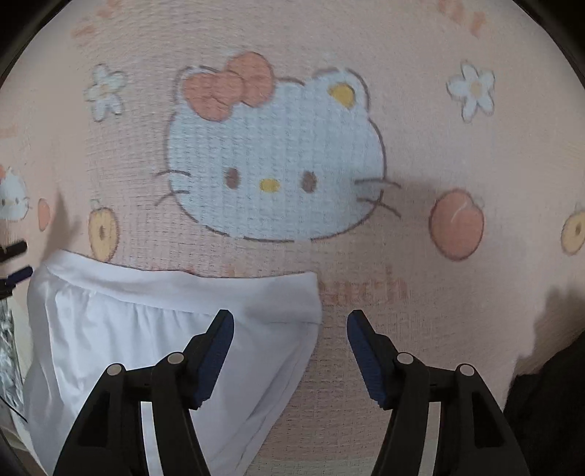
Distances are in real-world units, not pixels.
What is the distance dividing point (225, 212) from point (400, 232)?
0.506ft

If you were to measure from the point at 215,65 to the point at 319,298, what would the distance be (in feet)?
0.650

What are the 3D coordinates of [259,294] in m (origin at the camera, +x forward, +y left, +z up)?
(0.171, 0.026, -0.035)

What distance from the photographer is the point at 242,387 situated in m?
0.142

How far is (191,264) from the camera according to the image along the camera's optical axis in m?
0.180

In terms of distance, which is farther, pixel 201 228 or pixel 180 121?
pixel 201 228

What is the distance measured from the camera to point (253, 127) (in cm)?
15.5

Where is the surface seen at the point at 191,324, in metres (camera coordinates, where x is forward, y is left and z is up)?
(0.163, 0.083, -0.061)

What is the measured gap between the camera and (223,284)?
6.86 inches

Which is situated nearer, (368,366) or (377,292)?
(368,366)

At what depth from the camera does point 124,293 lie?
17.2 centimetres

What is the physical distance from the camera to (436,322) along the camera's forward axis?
15.5 cm

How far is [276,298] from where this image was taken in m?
0.170

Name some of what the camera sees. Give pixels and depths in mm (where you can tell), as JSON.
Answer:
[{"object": "dark cloth", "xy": [548, 410]}, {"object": "pink blanket", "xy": [457, 121], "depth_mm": 134}, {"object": "white garment", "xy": [154, 341], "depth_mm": 158}]

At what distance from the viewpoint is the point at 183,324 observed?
16.3 cm

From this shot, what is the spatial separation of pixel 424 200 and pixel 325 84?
0.132 m

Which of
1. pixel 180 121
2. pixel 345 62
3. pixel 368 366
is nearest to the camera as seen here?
pixel 368 366

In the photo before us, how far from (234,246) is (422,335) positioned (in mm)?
174
